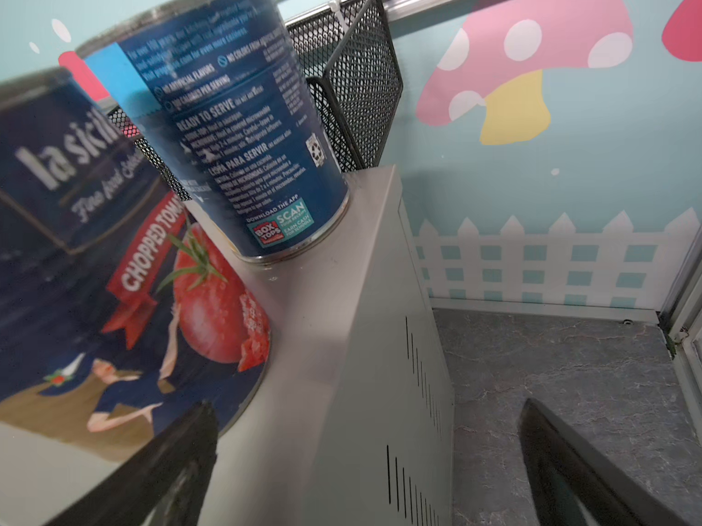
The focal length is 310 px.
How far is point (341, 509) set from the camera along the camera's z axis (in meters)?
0.117

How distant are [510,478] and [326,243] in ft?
1.191

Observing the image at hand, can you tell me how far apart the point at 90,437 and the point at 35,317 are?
0.145 ft

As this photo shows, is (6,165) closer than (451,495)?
Yes

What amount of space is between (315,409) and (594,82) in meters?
0.362

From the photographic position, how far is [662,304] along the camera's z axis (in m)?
0.418

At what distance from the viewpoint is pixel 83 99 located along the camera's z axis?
8.1 centimetres

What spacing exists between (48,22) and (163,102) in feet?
1.852

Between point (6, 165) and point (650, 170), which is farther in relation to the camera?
point (650, 170)

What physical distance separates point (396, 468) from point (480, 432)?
10.97 inches

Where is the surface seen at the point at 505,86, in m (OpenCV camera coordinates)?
(0.161, -0.173, 0.304)

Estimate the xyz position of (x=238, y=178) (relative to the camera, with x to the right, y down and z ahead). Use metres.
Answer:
(-0.051, -0.037, 0.142)

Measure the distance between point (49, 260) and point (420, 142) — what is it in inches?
14.66

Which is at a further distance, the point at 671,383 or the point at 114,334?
the point at 671,383

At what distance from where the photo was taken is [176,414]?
0.109 m

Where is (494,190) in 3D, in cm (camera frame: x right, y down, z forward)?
(18.8, -9.0, 38.9)

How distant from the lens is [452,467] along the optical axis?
1.263ft

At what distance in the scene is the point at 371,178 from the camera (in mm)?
206

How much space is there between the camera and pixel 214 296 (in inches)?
4.44

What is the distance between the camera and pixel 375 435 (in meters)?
0.151

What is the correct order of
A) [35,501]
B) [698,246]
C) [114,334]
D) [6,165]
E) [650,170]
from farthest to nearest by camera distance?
[698,246]
[650,170]
[35,501]
[114,334]
[6,165]

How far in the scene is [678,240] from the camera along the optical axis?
0.350m

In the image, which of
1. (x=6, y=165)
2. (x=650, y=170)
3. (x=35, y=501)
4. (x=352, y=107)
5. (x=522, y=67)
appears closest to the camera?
(x=6, y=165)
